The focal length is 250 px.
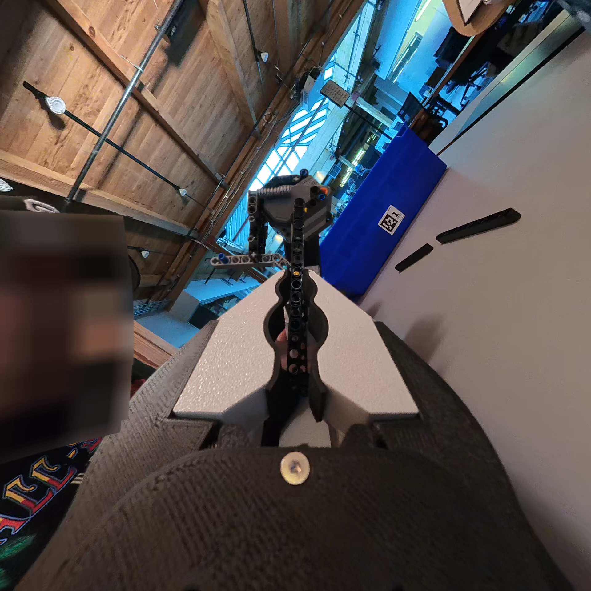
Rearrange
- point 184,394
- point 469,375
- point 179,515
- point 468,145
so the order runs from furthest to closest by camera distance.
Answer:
1. point 468,145
2. point 469,375
3. point 184,394
4. point 179,515

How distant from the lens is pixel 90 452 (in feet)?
0.87

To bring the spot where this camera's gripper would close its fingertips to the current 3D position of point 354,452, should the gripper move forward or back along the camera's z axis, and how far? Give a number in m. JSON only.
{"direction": "back", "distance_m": 0.101}

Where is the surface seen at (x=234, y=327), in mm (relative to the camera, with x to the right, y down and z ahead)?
(-22, 12, 91)

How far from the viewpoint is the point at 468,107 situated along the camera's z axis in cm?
57.0

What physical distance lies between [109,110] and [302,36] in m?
3.93

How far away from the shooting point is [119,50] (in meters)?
2.37

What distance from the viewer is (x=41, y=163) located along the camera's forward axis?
2.37 metres

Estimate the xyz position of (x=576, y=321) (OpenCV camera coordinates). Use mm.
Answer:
(112, 10, 99)

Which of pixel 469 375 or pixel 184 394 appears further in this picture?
pixel 469 375

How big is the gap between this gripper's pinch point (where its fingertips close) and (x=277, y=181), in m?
0.08

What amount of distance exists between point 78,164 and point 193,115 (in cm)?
179.9

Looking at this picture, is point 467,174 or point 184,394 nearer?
point 184,394

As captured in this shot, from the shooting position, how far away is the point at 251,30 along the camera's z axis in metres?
3.61

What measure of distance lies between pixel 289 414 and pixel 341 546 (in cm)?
34.3

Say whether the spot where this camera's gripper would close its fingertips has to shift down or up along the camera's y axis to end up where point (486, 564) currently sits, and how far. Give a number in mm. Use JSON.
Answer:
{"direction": "down", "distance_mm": 56}

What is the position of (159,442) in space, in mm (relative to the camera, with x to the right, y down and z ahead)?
(-31, 34, 57)

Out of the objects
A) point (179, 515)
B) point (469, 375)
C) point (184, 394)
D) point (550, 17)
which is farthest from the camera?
point (550, 17)

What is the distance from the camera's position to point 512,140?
0.843 feet

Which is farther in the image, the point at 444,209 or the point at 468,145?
the point at 468,145

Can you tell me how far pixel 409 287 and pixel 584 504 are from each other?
0.20 m

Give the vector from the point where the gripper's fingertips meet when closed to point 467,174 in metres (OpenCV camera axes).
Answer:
(0.216, -0.137, 0.159)

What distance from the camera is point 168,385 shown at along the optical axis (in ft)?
0.23

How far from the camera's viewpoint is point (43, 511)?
221 mm

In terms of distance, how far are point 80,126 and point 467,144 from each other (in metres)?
3.49

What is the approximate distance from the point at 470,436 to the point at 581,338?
78mm

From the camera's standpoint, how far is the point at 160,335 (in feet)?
15.41
